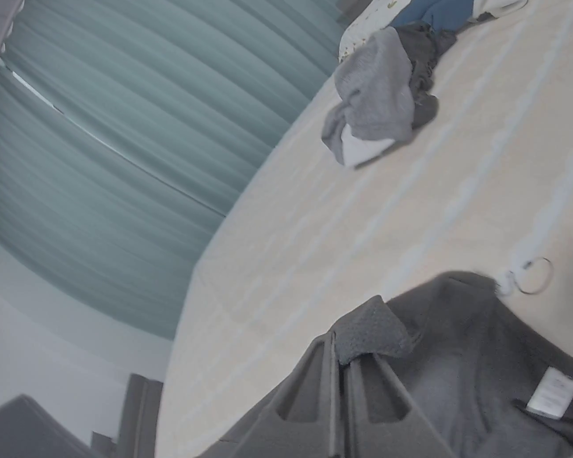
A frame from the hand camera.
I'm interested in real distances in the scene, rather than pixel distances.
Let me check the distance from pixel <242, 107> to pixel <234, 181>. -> Roughly 19.5 inches in a straight line.
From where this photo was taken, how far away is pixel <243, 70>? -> It's 49.0 inches away.
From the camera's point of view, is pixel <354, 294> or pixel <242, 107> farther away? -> Pixel <242, 107> is the farther one.
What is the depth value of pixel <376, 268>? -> I'd estimate 8.7 inches.
